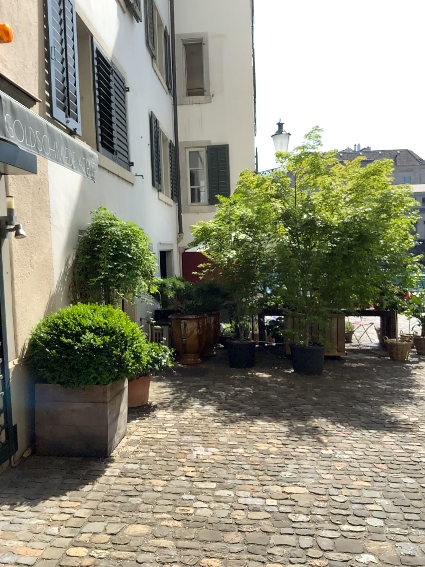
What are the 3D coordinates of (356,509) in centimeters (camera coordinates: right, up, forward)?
(85, -135, 281)

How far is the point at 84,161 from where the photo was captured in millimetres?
2914

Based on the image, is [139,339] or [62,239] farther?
[62,239]

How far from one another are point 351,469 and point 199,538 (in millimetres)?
1378

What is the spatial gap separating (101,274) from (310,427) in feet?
8.07

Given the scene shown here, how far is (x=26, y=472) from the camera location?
130 inches

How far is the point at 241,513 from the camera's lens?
2.75 metres

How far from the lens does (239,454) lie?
3.66 metres

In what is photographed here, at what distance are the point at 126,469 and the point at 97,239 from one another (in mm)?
2303

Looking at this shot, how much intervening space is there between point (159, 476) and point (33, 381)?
123cm

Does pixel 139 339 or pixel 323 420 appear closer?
pixel 139 339

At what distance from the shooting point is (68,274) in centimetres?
463

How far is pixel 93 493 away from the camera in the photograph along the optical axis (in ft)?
9.74

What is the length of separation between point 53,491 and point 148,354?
1210mm

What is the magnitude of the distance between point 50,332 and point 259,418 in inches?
86.7

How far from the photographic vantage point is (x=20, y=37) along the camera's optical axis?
372 centimetres

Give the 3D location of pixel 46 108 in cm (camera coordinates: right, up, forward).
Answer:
(-151, 157, 431)

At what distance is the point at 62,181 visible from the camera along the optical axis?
177 inches

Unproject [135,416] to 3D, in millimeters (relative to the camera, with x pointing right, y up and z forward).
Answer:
(-764, -1311, 4629)

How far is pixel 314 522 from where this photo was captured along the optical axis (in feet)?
8.75
